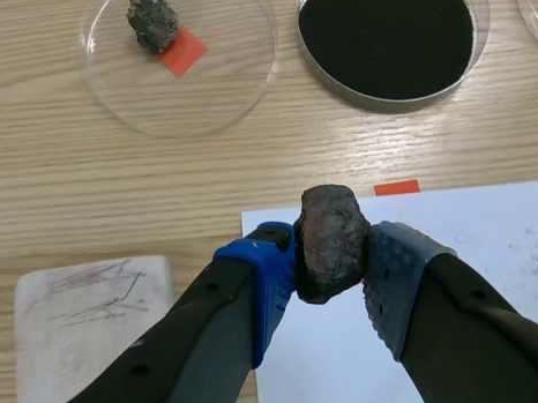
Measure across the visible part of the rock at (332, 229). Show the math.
Real span ≈ 3.2 cm
Edges: (332, 185), (332, 296)
Apparent span = 296 - 185 = 111 px
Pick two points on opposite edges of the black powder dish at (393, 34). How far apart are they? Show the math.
Real span ≈ 9.0 cm
Edges: (300, 33), (486, 33)
Apparent span = 486 - 300 = 186 px
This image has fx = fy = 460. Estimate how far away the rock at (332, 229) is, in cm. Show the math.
Distance from the camera = focal length × real span / apparent span = 460 × 3.2 / 111 = 13.3 cm
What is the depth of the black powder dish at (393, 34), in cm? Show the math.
Distance from the camera = focal length × real span / apparent span = 460 × 9.0 / 186 = 22.3 cm
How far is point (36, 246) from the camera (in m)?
0.20
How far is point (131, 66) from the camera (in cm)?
21.2
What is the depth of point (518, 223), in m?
0.20
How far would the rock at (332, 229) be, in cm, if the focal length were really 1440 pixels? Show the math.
Distance from the camera = focal length × real span / apparent span = 1440 × 3.2 / 111 = 41.5 cm
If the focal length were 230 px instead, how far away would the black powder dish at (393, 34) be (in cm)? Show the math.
Distance from the camera = focal length × real span / apparent span = 230 × 9.0 / 186 = 11.1 cm
